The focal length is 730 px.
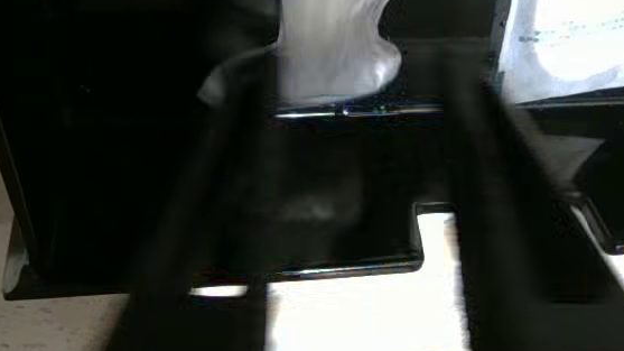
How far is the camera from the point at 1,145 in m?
0.117

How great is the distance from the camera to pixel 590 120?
18.0 centimetres

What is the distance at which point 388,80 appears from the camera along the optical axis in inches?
6.15

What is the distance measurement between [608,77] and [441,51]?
0.139ft

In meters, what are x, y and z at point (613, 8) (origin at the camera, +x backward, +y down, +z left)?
(-0.157, -0.036, -0.065)

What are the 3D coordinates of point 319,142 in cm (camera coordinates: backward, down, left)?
(-15.8, -0.7, -0.1)

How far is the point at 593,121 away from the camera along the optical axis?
0.592ft

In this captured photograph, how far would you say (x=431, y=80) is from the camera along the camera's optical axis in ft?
0.550

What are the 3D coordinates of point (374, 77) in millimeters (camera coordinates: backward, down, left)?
(-153, -21, -13)

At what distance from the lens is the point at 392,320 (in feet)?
0.861

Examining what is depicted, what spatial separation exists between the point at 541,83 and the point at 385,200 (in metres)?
0.051

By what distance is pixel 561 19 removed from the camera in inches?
6.18

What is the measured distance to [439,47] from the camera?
166mm

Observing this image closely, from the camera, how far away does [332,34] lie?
144 mm
